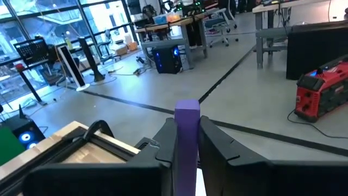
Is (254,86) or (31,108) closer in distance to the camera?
(254,86)

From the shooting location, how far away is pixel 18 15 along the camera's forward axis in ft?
11.190

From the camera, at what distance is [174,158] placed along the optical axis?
0.232 ft

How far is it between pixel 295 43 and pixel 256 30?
631mm

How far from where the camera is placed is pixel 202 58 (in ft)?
11.857

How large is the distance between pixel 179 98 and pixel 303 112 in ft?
4.403

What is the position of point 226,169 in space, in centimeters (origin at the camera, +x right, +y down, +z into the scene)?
(1.9, 2.5, 6.1)

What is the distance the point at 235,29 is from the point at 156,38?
2.430 m

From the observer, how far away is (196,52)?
3718 mm

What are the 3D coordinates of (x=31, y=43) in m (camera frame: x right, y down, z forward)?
(-2.680, -1.015, 3.323)

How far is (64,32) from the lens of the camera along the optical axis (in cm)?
394.0

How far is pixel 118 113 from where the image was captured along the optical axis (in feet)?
7.793

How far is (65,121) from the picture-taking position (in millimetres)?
2531

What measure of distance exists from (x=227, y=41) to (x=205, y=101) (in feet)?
7.708

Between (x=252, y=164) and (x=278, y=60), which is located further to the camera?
(x=278, y=60)

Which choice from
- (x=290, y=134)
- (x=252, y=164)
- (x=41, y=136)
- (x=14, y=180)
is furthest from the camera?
(x=41, y=136)

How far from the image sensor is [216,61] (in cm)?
327.2
